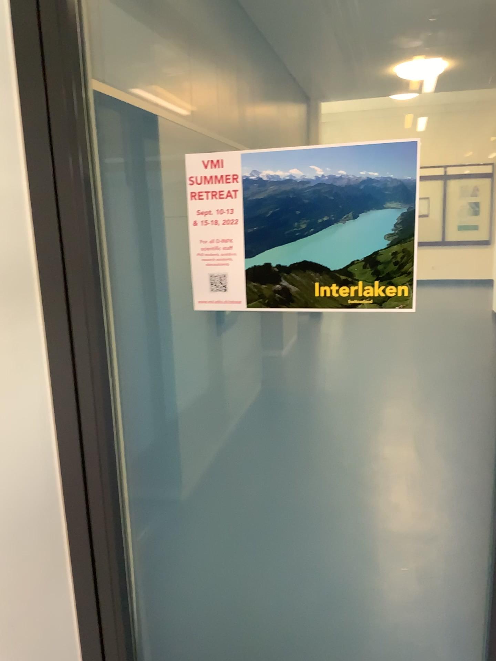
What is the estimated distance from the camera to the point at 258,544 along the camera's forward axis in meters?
2.68

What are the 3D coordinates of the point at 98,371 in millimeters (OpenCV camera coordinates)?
(-314, 103, 1170)

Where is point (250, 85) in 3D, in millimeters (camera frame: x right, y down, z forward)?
(30, -1929, 4488)

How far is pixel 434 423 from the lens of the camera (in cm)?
413

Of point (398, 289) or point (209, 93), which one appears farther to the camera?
point (209, 93)

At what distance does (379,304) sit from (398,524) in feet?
7.19

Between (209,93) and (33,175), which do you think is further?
(209,93)

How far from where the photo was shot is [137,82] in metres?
2.54

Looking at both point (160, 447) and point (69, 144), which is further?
point (160, 447)

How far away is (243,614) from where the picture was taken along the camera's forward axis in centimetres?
222

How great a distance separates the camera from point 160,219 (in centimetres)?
287

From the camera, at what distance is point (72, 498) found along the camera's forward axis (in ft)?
4.00

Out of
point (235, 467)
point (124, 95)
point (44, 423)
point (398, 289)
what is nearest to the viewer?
point (398, 289)

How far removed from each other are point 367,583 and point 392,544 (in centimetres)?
34

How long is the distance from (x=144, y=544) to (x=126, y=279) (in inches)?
53.4

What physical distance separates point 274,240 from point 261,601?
1.81 meters

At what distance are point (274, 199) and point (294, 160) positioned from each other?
8cm

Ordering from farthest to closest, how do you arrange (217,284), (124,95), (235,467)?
(235,467) > (124,95) > (217,284)

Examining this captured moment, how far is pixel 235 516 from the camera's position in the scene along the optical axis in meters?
2.94

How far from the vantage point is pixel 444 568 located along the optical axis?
8.12ft

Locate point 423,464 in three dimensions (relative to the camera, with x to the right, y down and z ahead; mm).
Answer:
(1111, 890, 3484)

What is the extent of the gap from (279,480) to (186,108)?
2241 millimetres

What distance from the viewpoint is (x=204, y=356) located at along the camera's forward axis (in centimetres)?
352
